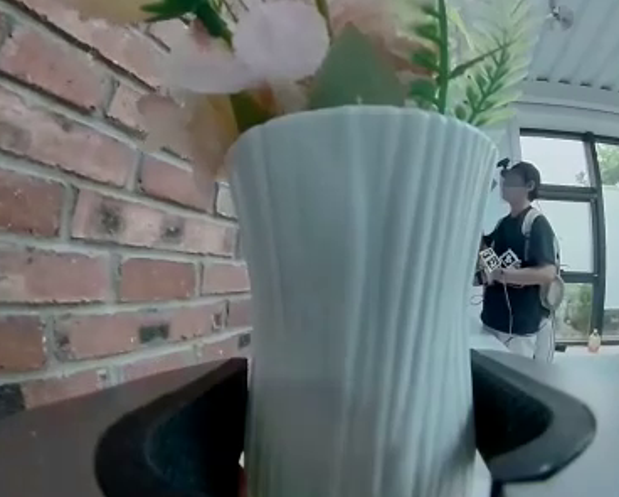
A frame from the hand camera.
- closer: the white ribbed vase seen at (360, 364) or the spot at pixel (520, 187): white ribbed vase seen at (360, 364)
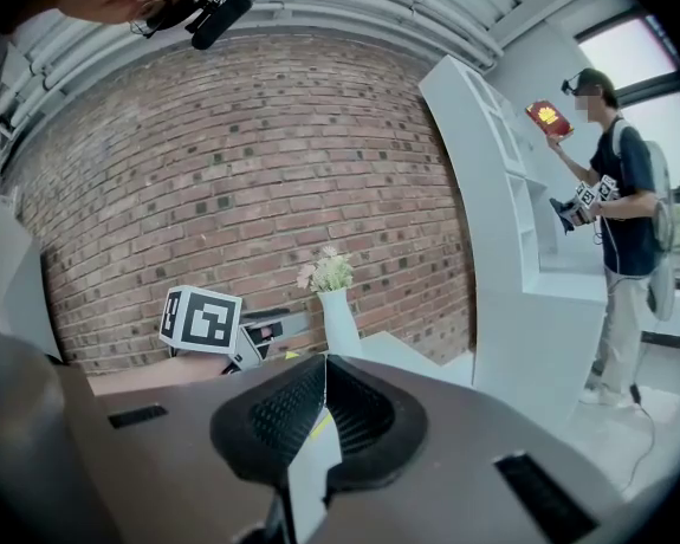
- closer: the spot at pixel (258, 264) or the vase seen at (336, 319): vase seen at (336, 319)
